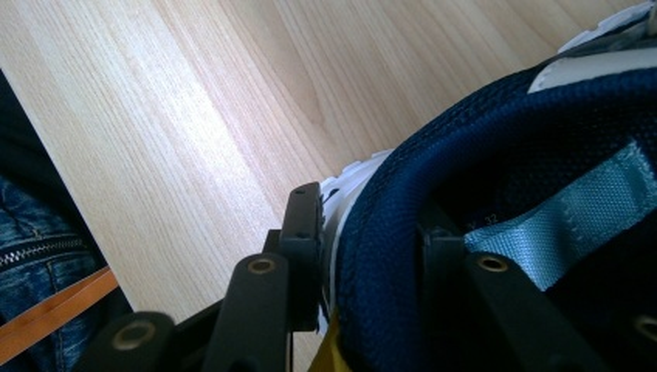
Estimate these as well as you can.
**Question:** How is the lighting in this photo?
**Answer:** Light reflects brightly off part of the wood-grain surface, while the inside of the shoe is in dark shadow.

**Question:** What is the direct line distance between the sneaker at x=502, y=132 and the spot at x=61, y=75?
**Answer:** About 0.200 m, straight-line.

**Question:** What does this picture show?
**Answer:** A black gripper has its jaws on either side of the dark blue padded edge of a shoe, above a light wood-grain surface, with some denim and an orange strap at the left.

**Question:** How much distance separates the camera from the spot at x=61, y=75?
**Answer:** About 0.166 m.

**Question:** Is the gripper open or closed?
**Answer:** It is partly open, with its jaws apart around the edge of the shoe.

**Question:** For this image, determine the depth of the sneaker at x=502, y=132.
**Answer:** Close to 0.068 m.

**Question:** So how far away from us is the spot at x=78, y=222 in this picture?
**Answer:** That's 0.255 m.

